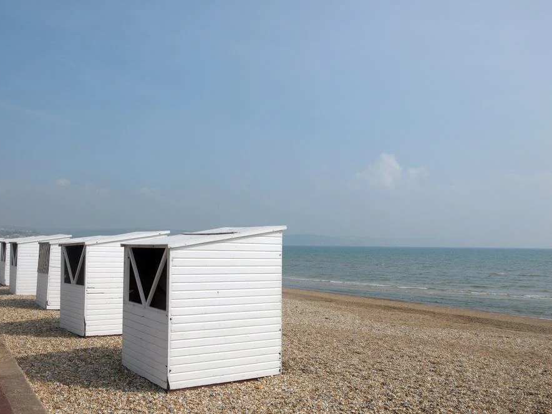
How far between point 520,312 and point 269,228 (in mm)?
20586

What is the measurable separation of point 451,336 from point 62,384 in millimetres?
10389

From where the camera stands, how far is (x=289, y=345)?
10556 mm

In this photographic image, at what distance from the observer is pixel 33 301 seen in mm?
16292

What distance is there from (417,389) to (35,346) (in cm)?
681

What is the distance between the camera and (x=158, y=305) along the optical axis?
7.50m

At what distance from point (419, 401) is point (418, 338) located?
6.47 meters

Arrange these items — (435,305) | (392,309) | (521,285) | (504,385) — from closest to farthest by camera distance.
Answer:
1. (504,385)
2. (392,309)
3. (435,305)
4. (521,285)

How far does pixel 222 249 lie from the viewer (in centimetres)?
726

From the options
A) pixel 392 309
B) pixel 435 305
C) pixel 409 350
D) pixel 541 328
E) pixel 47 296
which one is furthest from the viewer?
pixel 435 305

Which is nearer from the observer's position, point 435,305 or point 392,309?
point 392,309

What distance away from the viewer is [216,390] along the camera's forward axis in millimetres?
6877

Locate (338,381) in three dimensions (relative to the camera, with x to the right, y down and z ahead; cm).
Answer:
(94, 262, 772)

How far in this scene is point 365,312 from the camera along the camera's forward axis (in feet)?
65.5

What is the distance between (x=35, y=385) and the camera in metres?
7.01

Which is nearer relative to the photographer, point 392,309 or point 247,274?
point 247,274

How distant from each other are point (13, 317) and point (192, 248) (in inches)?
328

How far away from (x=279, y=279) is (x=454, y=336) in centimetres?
831

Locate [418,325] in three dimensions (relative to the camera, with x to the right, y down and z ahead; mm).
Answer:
(4588, 3817, 16624)

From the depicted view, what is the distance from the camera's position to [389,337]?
42.4 ft

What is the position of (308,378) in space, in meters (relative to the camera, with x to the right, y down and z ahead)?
(0.49, 2.59, 7.76)

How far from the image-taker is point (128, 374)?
762 cm

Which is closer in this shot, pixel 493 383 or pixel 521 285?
pixel 493 383
